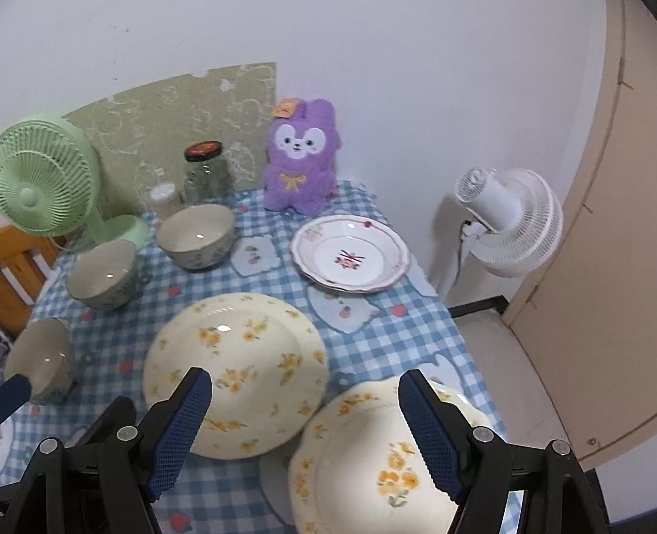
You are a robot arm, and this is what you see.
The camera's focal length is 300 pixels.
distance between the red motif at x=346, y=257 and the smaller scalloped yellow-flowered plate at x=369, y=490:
332 mm
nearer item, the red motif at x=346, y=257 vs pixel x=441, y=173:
the red motif at x=346, y=257
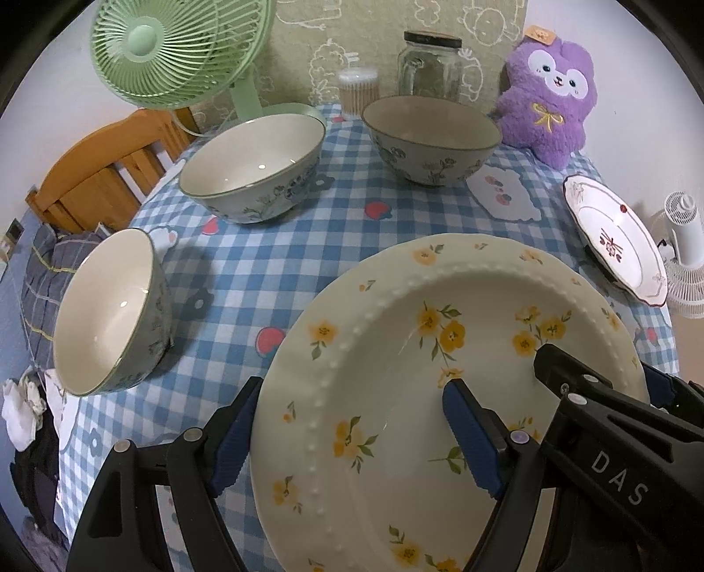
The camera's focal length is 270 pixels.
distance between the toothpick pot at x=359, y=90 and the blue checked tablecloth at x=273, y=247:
248 mm
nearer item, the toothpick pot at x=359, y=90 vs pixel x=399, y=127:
pixel x=399, y=127
